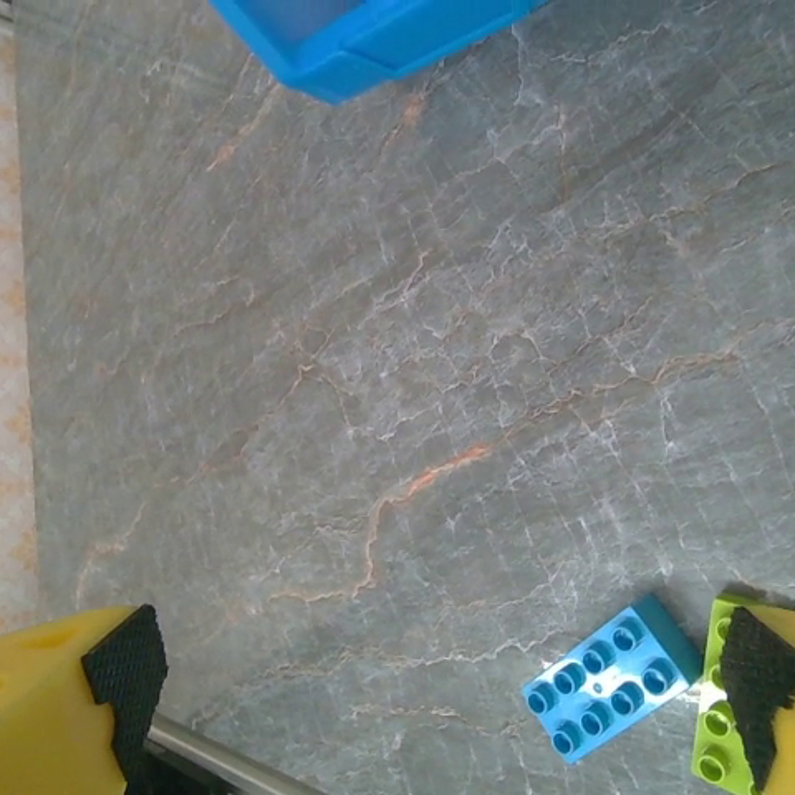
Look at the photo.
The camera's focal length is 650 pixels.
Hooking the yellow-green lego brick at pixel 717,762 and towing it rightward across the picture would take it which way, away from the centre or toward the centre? Away from the centre.
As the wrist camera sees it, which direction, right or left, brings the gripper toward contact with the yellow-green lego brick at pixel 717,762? Right.
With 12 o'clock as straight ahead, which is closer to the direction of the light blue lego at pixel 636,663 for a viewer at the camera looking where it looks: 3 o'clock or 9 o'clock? 3 o'clock.
